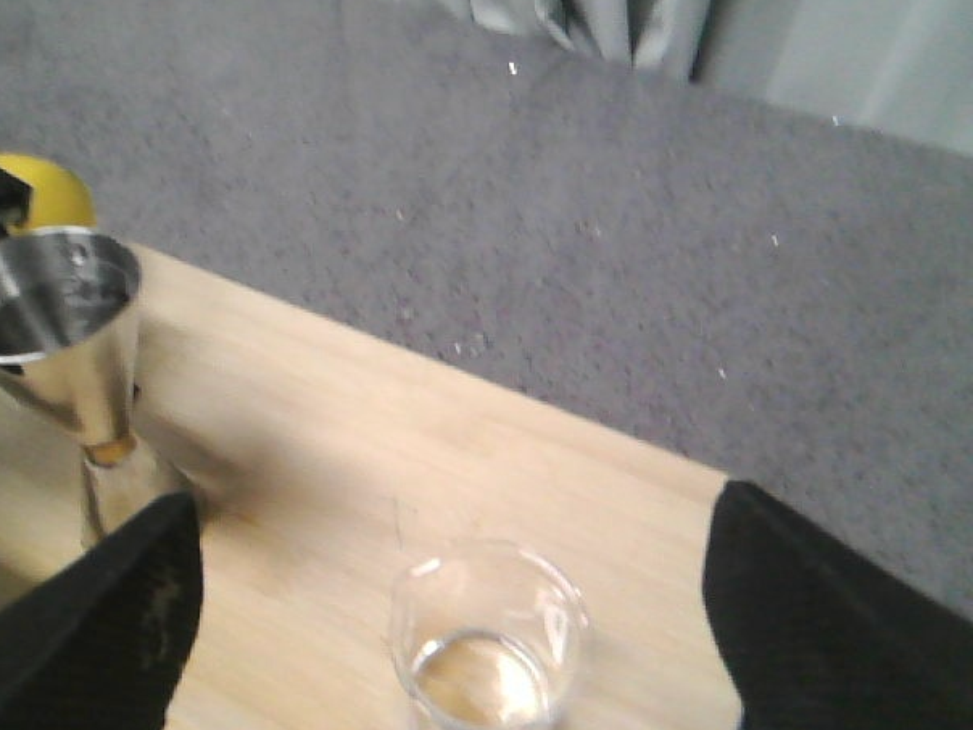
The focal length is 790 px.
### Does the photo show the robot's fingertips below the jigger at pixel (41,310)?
Yes.

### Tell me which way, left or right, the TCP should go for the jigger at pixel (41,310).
Hmm, left.

